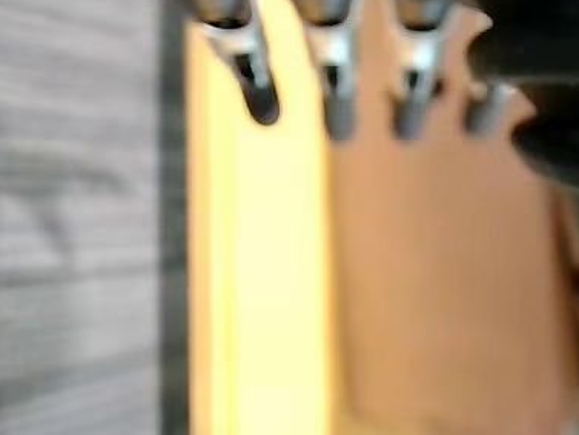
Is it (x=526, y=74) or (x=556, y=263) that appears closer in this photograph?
(x=526, y=74)

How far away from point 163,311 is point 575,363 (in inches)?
20.12

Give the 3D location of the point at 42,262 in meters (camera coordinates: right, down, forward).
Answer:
(-0.279, 0.051, 0.577)

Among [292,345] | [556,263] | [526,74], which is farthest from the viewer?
[292,345]

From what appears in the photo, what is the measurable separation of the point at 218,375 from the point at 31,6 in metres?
0.467

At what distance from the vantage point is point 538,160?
0.205ft

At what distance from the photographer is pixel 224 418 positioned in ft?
1.589

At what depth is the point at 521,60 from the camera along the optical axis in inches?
2.22

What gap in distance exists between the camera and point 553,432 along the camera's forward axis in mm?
374

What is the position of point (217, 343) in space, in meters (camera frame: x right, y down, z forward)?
(-0.071, 0.128, 0.484)

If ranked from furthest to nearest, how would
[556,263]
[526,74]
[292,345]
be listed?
[292,345] → [556,263] → [526,74]

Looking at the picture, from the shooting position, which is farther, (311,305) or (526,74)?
(311,305)

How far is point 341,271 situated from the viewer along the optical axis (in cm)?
55.5

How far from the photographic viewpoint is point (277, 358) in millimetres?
523

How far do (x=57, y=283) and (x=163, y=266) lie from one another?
5.05 inches

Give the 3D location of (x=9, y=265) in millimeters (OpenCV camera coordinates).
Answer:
(-302, 53, 557)

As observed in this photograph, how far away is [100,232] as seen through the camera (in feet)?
2.029

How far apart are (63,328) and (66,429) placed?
12.0 cm

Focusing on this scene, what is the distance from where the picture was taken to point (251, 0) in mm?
115

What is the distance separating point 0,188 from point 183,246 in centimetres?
22.2

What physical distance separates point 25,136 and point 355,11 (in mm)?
545

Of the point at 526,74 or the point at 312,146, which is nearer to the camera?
the point at 526,74

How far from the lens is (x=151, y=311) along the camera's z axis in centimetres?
65.7
